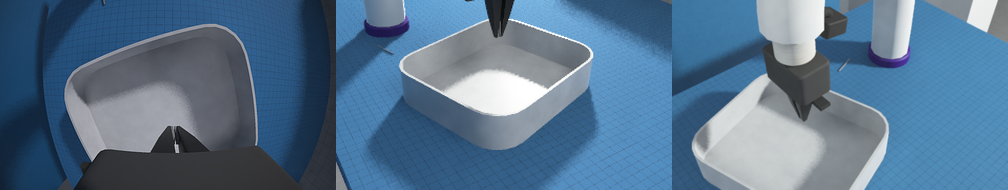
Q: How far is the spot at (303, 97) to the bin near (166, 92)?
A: Around 35.0cm, point to point.
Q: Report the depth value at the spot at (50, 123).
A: Somewhere near 21.8cm.
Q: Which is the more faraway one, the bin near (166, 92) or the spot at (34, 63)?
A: I think the spot at (34, 63).
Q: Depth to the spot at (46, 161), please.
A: Its depth is about 36.6cm.
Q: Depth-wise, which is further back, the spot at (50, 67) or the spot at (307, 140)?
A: It's the spot at (307, 140).
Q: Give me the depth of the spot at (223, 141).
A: The camera is 22.8cm from the spot at (223, 141).
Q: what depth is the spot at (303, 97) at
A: Somewhere near 22.5cm.
